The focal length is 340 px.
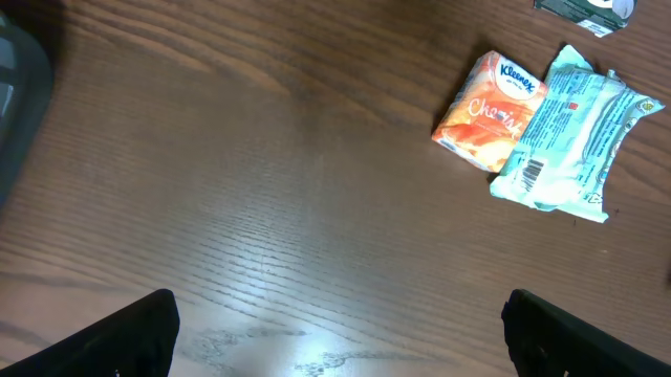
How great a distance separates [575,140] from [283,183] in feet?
0.710

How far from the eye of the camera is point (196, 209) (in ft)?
0.859

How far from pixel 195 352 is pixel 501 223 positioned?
0.272 m

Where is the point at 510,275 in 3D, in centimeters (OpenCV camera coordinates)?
(14.7, 7.4, 28.8)

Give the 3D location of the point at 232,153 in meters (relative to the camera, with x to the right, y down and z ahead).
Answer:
(-0.080, -0.028, 0.260)

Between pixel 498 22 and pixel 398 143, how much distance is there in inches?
4.90

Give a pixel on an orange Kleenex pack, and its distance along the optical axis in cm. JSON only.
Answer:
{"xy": [490, 111], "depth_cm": 24.1}

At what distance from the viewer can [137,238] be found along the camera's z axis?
0.260 metres

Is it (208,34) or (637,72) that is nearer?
(208,34)

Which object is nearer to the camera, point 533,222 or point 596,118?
point 596,118

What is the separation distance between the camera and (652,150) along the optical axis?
0.288m

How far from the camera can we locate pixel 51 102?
246 mm

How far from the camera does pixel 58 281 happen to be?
0.258m

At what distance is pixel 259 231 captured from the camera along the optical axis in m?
0.267

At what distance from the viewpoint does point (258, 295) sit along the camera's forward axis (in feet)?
0.893

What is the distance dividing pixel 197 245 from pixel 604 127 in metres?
0.312

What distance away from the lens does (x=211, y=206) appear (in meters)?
0.263

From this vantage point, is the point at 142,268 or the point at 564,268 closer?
the point at 142,268
